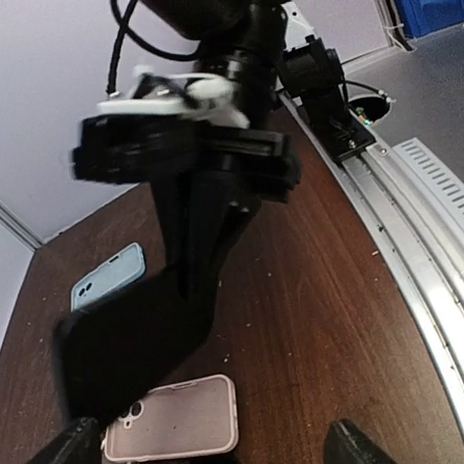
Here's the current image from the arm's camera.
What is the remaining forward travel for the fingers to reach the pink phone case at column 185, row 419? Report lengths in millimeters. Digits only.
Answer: 158
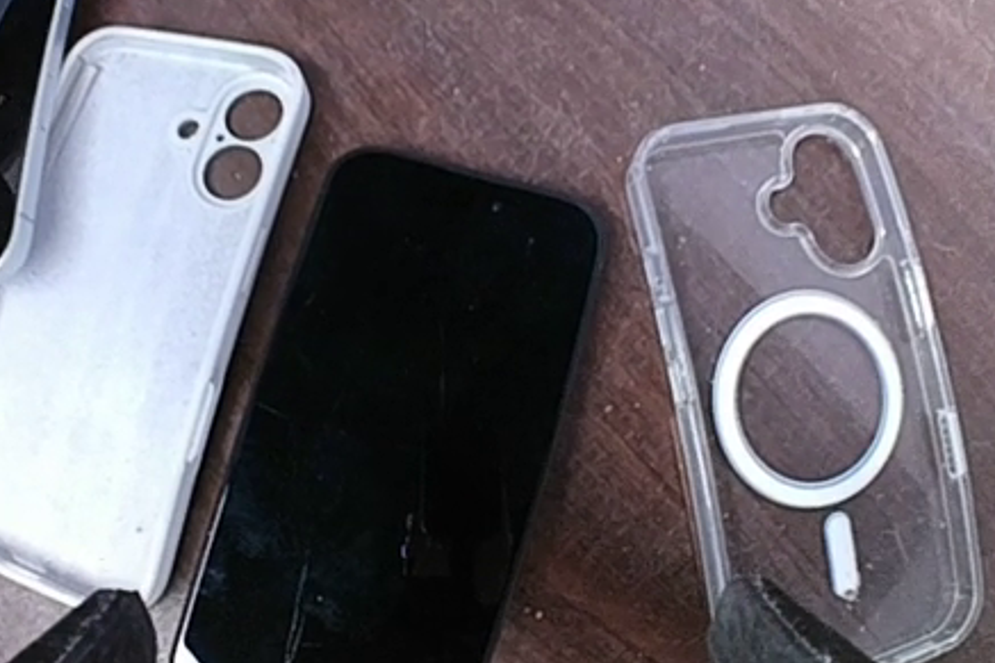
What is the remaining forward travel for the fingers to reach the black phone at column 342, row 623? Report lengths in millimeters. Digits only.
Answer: 47
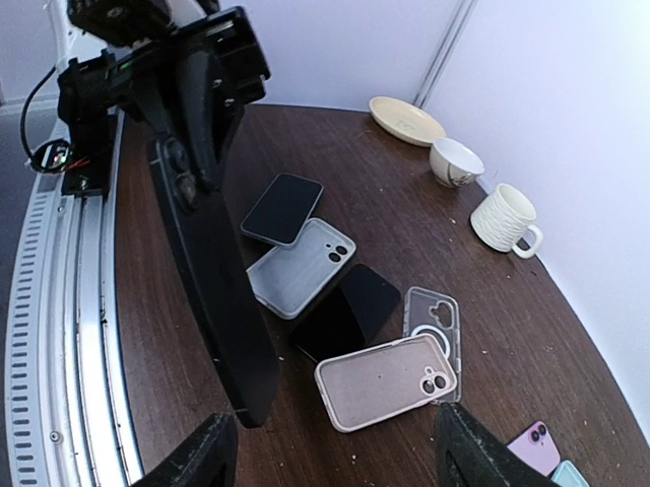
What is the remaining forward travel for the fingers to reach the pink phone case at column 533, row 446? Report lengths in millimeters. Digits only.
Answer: 130
